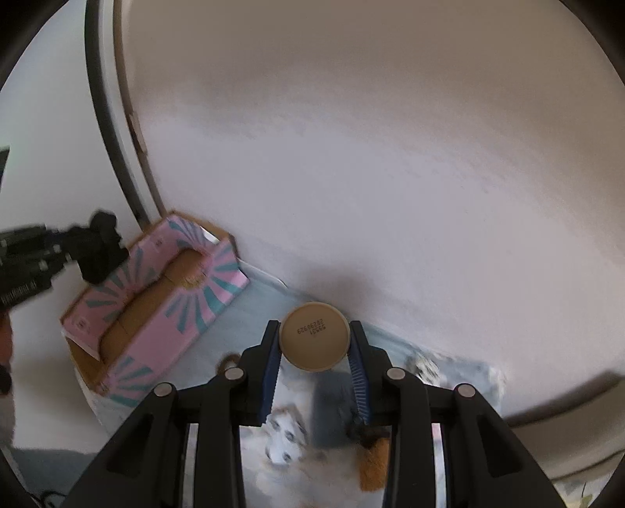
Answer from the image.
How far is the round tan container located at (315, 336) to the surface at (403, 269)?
~6.1 in

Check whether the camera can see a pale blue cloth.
yes

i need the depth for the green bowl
I can't find the green bowl in this picture.

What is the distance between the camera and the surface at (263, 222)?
~11.5 in

